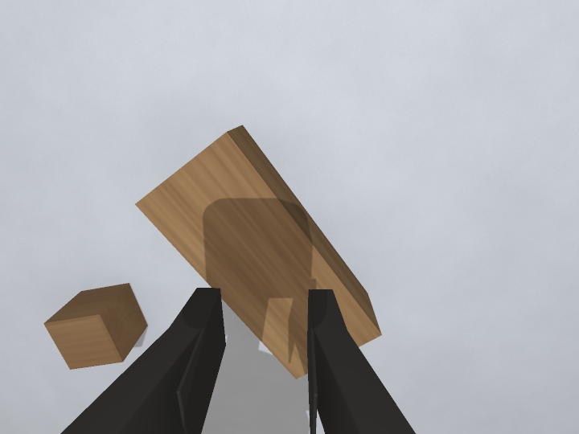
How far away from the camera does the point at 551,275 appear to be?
16.8cm

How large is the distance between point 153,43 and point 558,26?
0.168 metres

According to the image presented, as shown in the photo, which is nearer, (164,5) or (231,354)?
(164,5)

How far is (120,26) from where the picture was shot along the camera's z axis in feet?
0.444

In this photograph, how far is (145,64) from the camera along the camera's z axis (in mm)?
140

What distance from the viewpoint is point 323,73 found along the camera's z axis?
139 mm

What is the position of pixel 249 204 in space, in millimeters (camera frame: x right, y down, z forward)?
(-16, -5, 126)

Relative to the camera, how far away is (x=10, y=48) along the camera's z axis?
140 mm

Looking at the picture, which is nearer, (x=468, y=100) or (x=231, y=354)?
(x=468, y=100)

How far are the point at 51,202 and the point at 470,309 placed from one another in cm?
23.3

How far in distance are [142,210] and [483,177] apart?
0.507 feet

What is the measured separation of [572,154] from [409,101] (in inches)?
3.16

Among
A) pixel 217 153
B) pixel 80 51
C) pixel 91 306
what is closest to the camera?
pixel 217 153

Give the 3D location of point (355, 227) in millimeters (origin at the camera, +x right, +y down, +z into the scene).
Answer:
(34, 5, 163)

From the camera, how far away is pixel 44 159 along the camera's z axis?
6.17 inches

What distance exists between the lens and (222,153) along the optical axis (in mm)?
119

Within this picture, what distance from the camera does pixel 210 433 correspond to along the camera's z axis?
8.68 inches
